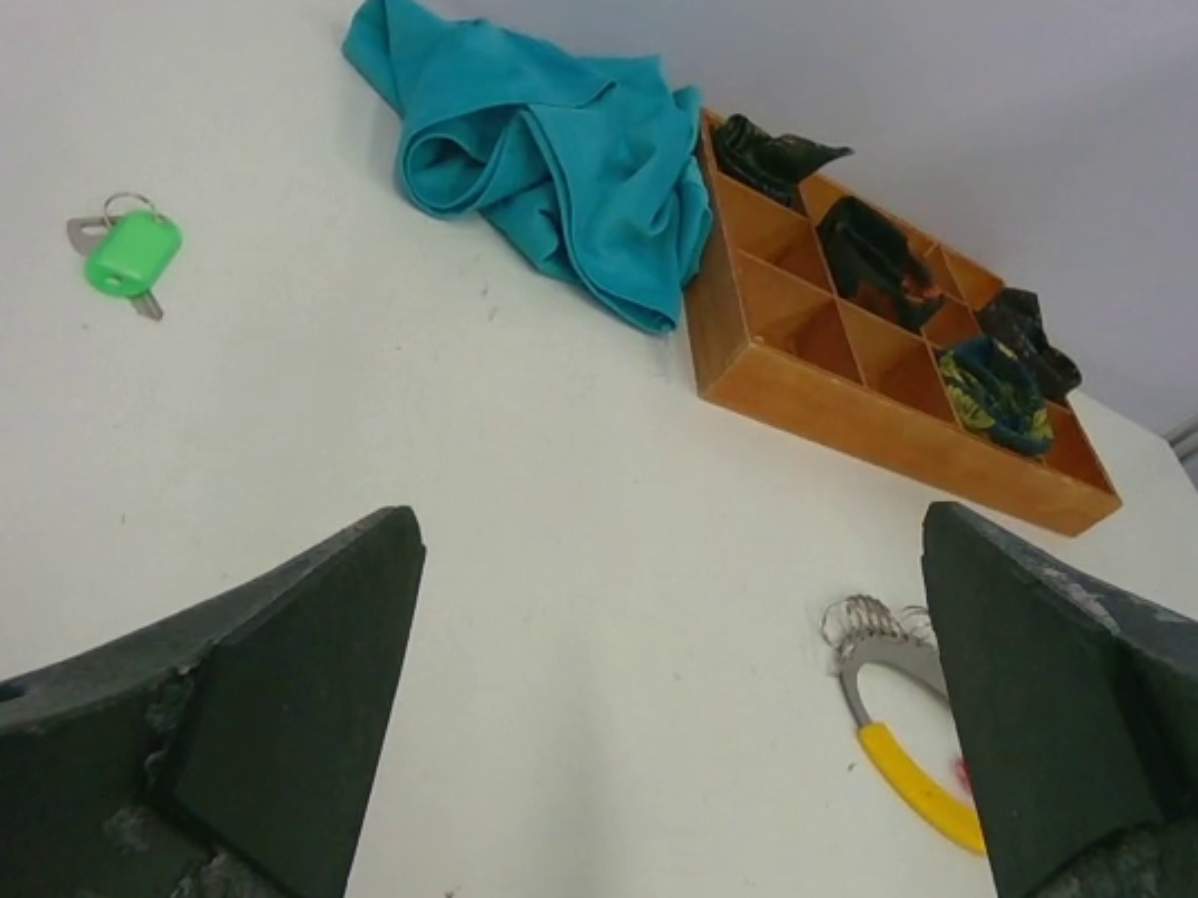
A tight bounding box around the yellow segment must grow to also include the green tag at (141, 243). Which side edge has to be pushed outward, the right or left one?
left
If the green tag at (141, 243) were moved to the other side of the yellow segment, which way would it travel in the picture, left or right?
right
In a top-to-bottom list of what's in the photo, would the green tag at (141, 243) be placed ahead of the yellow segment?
yes
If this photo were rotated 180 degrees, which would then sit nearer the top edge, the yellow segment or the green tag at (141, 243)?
the yellow segment
